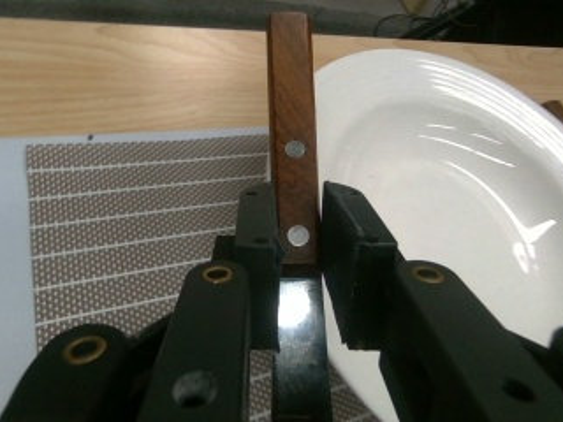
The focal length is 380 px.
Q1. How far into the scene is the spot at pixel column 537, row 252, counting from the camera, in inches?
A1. Measured from the camera, the spot at pixel column 537, row 252 is 8.7 inches away.

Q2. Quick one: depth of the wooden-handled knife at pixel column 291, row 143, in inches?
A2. From the lens, the wooden-handled knife at pixel column 291, row 143 is about 4.1 inches away.

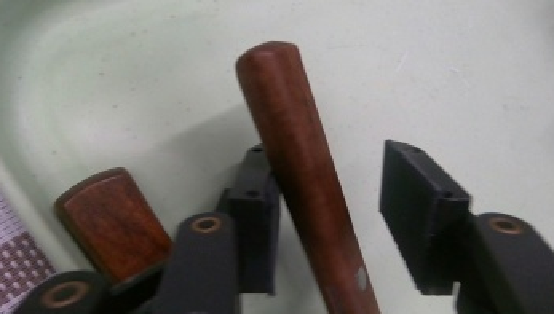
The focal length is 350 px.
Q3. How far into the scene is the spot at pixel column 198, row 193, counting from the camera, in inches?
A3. Measured from the camera, the spot at pixel column 198, row 193 is 4.0 inches away.

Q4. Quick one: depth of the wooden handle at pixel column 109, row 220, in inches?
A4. From the lens, the wooden handle at pixel column 109, row 220 is about 3.1 inches away.

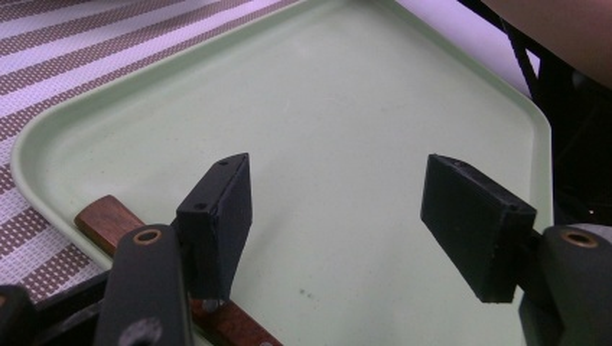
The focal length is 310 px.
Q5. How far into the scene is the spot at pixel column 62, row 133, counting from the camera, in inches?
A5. Measured from the camera, the spot at pixel column 62, row 133 is 5.6 inches away.

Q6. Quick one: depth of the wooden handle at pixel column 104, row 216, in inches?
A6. From the lens, the wooden handle at pixel column 104, row 216 is about 4.8 inches away.

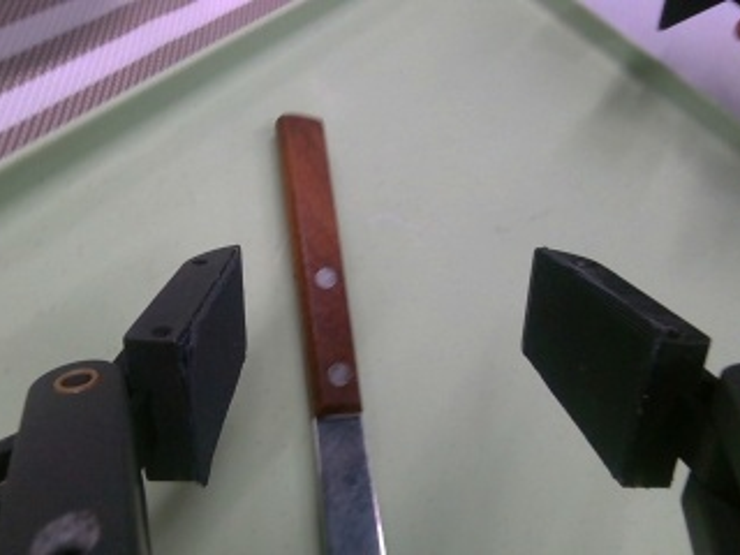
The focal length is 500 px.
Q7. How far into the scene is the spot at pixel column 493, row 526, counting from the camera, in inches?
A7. Measured from the camera, the spot at pixel column 493, row 526 is 5.4 inches away.

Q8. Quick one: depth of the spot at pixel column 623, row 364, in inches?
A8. From the lens, the spot at pixel column 623, row 364 is about 3.0 inches away.

